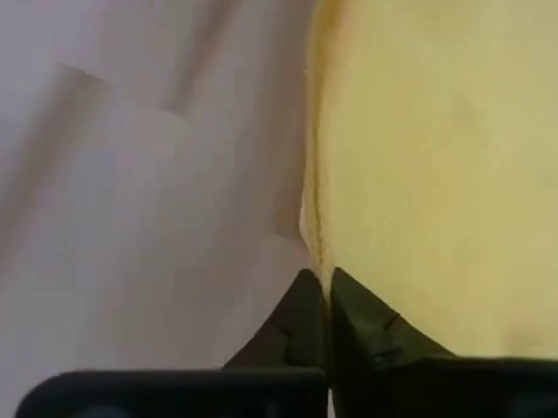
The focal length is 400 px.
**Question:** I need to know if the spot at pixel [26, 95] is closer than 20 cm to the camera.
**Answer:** yes

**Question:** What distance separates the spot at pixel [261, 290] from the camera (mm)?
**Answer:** 144 mm

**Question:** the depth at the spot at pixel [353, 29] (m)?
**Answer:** 0.157 m

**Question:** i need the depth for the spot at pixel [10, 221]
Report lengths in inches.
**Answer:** 5.0 in

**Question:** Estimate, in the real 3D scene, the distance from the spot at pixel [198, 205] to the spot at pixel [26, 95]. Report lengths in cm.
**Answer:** 6.7 cm

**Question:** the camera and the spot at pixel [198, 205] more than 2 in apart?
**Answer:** yes

